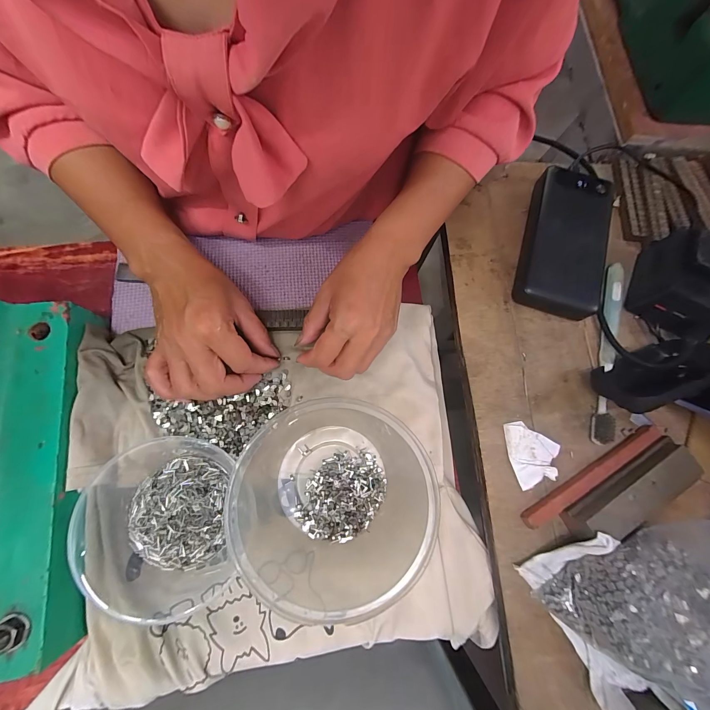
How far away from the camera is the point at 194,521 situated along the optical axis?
0.259m

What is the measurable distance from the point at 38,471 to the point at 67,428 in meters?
0.032

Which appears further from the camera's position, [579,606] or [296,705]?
[296,705]

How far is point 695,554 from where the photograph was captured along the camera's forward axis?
0.748ft

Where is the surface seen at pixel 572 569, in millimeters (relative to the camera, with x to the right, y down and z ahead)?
(166, 164, 239)

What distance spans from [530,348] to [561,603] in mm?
203

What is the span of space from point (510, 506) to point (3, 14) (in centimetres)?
46.1

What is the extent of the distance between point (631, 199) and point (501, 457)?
31.9cm

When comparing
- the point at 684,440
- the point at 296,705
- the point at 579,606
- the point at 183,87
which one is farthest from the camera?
the point at 296,705

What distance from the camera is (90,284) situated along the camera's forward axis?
32.0cm

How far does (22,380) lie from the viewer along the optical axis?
0.239m

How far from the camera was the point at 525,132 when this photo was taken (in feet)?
0.895

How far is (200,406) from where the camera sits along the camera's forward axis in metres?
0.278

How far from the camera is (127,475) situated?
267 millimetres

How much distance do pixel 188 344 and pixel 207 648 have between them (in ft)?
0.787

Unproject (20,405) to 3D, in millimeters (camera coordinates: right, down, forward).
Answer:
(-251, 38, 235)

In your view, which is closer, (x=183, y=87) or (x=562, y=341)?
(x=183, y=87)

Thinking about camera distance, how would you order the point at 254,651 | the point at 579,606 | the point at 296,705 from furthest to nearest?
the point at 296,705 → the point at 254,651 → the point at 579,606

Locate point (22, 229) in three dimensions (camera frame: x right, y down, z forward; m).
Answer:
(-1.209, -0.458, 1.141)

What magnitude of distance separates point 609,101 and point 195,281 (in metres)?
0.627

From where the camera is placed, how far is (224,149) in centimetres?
20.5

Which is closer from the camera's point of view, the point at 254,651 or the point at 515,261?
the point at 254,651

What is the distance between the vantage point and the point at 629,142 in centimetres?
43.4
